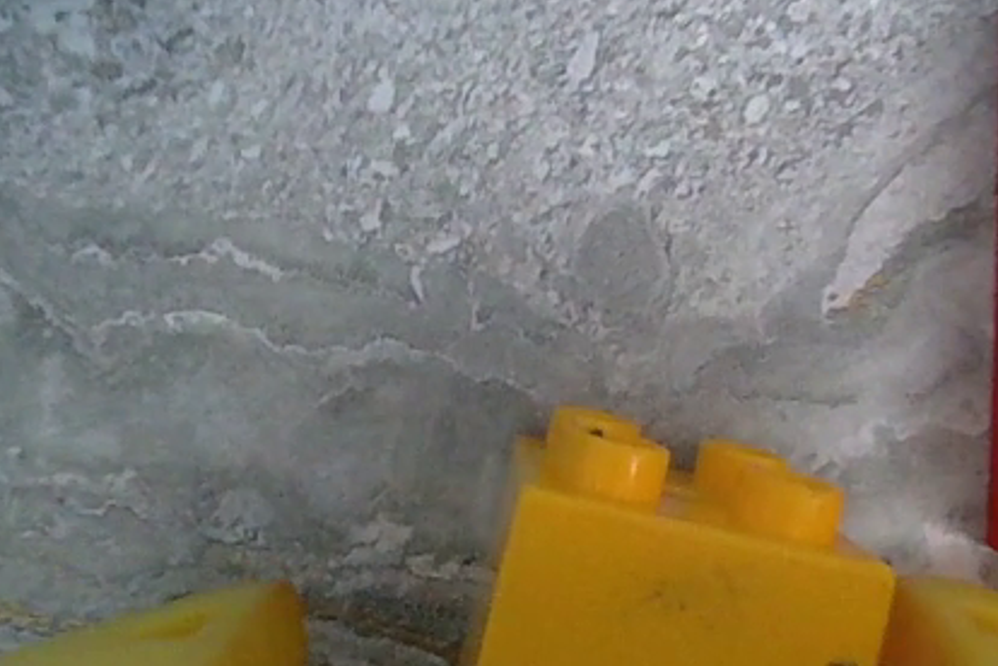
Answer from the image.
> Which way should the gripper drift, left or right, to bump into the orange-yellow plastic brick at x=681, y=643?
right
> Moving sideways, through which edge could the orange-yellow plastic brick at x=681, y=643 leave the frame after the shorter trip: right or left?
right
